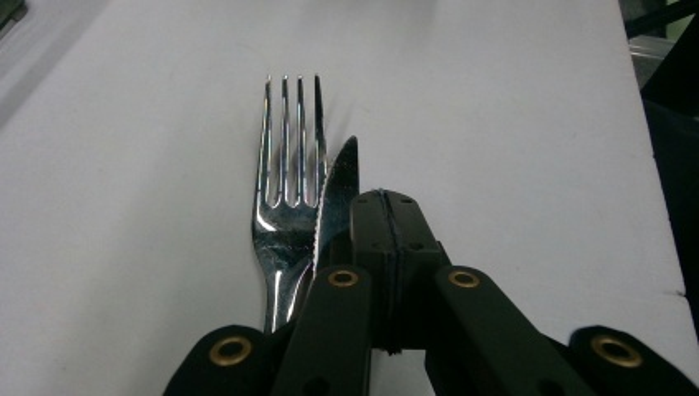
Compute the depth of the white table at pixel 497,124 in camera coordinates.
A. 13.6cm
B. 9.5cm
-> A
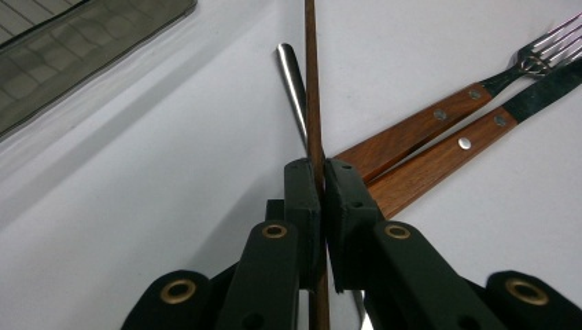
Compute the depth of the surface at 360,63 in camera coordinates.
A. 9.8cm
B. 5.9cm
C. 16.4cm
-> C
